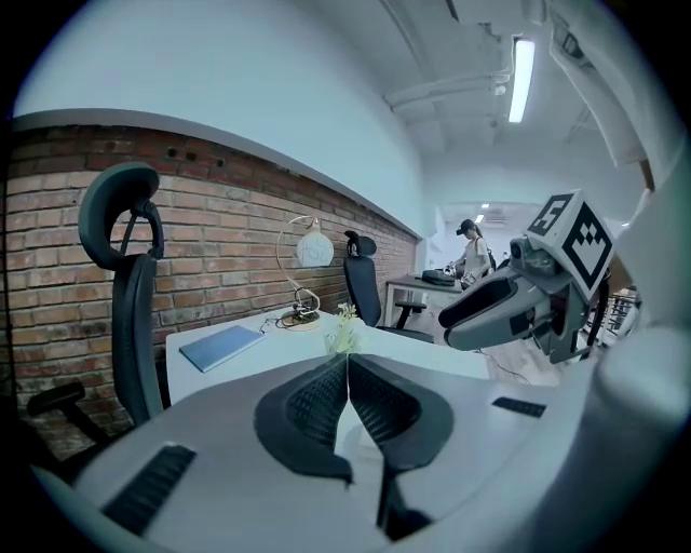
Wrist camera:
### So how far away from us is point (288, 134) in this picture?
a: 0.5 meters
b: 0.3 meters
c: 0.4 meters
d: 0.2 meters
a

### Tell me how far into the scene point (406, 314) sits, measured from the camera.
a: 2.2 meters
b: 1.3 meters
b

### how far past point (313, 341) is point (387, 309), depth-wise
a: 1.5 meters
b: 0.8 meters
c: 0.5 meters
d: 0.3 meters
a

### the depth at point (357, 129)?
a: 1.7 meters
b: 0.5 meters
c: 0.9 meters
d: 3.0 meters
c

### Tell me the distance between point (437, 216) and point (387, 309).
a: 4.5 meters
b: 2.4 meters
b

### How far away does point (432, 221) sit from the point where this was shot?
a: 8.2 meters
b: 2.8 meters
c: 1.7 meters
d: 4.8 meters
b

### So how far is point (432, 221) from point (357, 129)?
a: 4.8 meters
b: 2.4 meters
b

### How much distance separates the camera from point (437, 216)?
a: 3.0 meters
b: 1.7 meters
a

